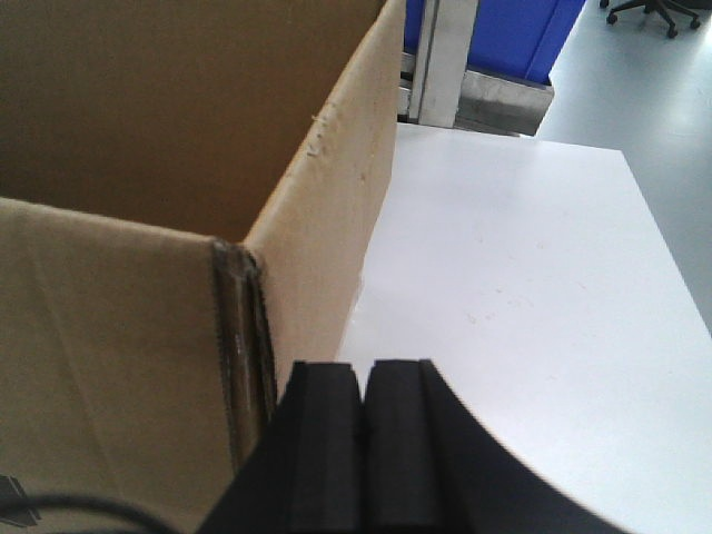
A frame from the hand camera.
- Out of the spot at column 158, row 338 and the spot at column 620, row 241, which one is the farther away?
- the spot at column 620, row 241
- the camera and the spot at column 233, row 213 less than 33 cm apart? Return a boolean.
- false
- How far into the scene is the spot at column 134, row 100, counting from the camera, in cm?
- approx. 39 cm
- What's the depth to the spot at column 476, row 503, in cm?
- approx. 7 cm
